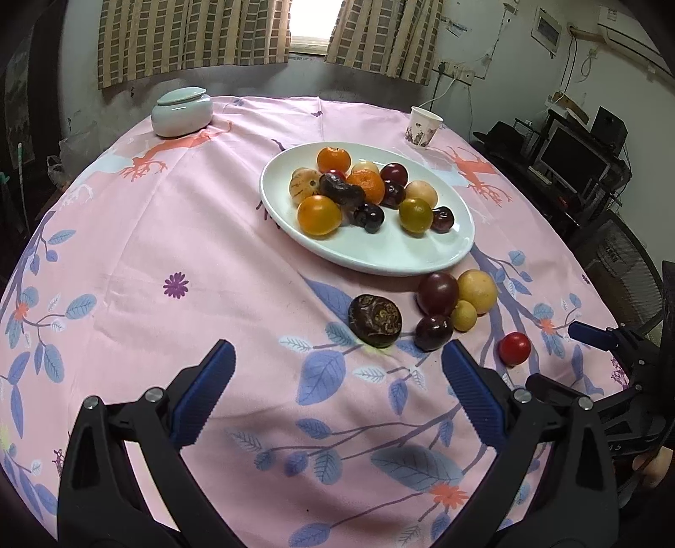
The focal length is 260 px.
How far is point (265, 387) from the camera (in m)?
0.155
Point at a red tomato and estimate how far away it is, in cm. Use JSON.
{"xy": [514, 349], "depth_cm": 18.1}
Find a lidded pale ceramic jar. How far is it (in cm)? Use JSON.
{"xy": [182, 112], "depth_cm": 36.2}
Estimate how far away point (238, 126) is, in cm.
42.2
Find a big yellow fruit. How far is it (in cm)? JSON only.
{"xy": [477, 292], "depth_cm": 21.5}
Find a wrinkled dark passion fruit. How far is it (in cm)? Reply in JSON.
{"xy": [374, 320], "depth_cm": 18.6}
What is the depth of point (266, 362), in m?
0.167
